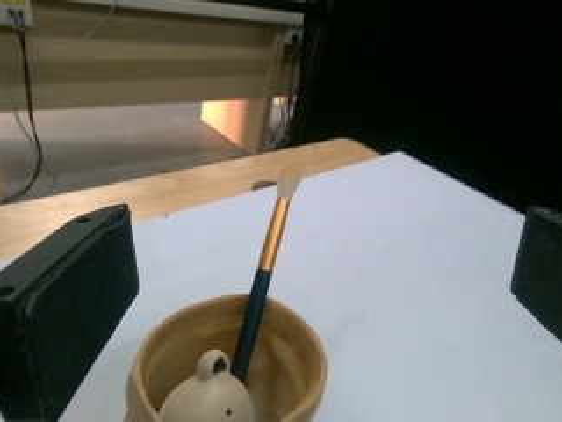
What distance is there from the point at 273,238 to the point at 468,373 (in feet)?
0.61

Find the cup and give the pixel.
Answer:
[229, 350]

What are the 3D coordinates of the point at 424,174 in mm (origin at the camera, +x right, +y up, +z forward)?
(201, 51, 532)

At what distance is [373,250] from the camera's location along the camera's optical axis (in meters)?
0.36

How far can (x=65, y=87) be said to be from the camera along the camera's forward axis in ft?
4.24

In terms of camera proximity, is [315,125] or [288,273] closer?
[288,273]

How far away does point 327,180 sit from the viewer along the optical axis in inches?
18.42

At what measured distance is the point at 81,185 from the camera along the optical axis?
1.54 meters

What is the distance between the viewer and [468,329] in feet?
0.98

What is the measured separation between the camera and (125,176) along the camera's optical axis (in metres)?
1.64

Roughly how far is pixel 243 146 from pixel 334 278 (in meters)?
1.81

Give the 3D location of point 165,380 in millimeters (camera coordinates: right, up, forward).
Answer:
(-48, -71, 158)

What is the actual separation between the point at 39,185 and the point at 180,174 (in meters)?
1.32

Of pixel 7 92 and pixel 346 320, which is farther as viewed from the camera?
pixel 7 92

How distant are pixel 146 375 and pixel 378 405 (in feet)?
0.49

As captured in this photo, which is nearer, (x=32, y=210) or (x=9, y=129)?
(x=32, y=210)

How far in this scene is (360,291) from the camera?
31.3 cm

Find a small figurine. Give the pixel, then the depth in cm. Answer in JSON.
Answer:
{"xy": [206, 398], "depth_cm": 10.9}

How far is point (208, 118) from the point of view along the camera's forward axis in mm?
2287

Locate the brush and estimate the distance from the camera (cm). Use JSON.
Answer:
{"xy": [264, 271], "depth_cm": 17.5}
